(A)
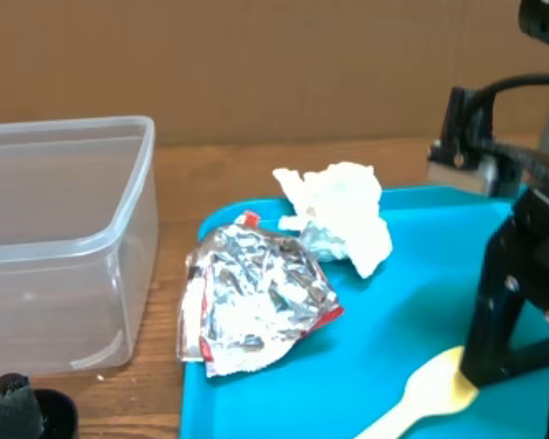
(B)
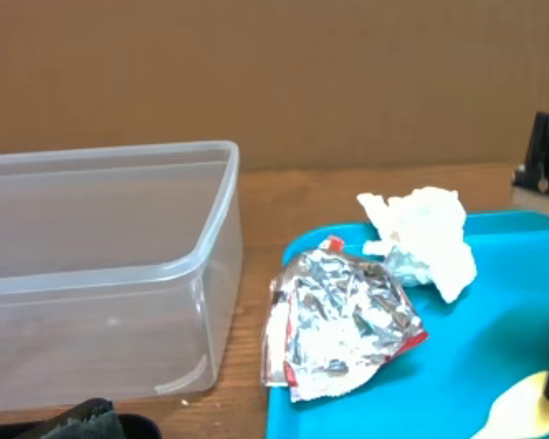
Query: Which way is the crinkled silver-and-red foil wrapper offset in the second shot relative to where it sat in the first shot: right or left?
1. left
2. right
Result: 2
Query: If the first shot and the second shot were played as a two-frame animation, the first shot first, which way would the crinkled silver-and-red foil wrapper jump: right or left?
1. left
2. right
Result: 2
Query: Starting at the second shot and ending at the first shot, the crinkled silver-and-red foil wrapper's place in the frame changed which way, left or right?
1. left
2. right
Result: 1
